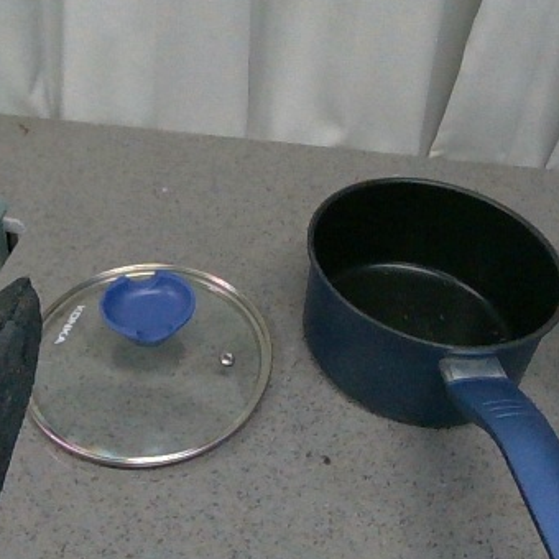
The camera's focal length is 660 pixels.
### For my lab report, what is the width of the blue lid knob seen at [152, 308] (centimetres)?
That'd be about 6.0 cm.

### Hey, which is nearer the camera, the blue lid knob seen at [152, 308] or the pot seen at [436, 288]?
The blue lid knob is closer to the camera.

### Kindly provide the distance between the blue lid knob seen at [152, 308] and the pot seen at [436, 288]. Answer in centimetres.
About 23.3 cm, straight-line.

